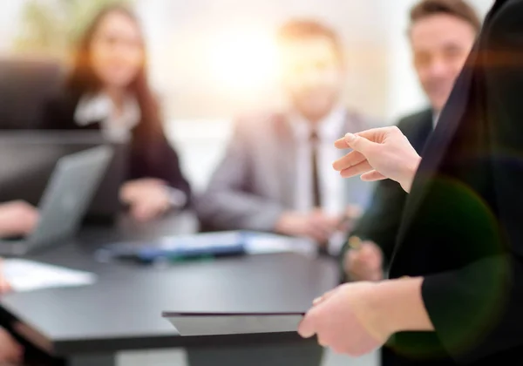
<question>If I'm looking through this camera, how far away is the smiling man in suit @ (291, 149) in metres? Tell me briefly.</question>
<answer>3.00 m, roughly.</answer>
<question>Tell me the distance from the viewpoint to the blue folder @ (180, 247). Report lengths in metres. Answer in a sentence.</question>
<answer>It's about 2.45 m away.</answer>
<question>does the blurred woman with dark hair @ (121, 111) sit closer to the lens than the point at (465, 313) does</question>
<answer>no</answer>
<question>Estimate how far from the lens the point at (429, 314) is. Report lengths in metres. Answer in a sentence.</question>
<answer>The point at (429, 314) sits about 1.55 m away.</answer>
